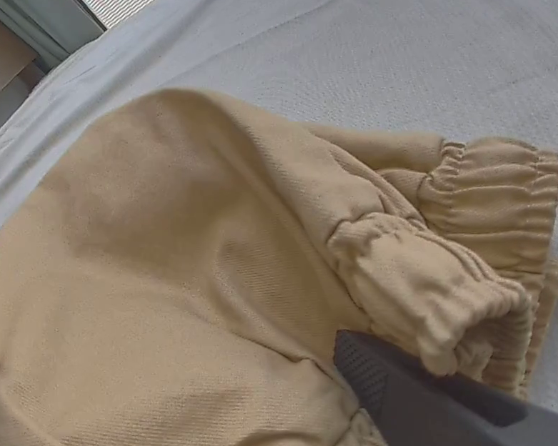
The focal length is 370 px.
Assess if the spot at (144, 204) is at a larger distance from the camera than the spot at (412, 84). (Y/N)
N.

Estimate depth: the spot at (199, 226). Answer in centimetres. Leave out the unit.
11.4

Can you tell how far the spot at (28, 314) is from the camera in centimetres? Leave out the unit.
10.7

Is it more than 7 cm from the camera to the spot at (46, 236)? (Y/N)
Y.

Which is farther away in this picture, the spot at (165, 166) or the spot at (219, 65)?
spot at (219, 65)

